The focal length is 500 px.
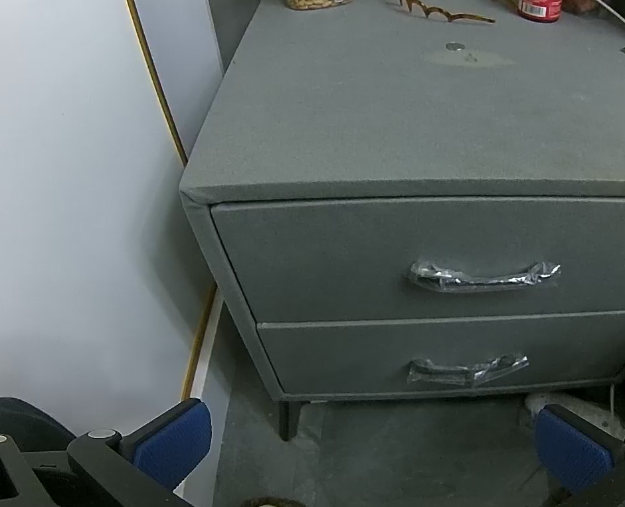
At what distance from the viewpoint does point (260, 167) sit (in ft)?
1.62

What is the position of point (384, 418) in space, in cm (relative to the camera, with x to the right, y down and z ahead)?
(13.3, 31.2, 90.0)

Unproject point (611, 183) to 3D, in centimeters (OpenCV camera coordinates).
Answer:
(30.3, -7.7, 44.2)

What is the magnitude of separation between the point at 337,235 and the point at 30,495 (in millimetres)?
474

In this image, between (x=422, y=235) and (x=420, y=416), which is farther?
(x=420, y=416)

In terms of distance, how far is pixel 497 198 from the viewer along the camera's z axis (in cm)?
47.4

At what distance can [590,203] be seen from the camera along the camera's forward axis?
1.520 ft

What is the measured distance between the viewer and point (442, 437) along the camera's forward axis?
85.7 centimetres

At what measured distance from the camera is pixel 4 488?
0.08 meters

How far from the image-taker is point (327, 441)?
88.6cm

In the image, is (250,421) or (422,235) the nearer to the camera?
(422,235)

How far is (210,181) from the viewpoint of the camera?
0.49 meters

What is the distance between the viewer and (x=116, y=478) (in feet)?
0.25

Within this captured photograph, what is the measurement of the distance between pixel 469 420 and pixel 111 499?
0.91 m

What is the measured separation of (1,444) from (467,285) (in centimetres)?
53.2

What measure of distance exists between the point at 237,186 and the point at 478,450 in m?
0.66

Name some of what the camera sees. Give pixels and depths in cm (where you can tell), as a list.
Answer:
- bottom drawer [457,356]
- grey fabric nightstand [457,131]: 50.3 cm
- top drawer [471,257]
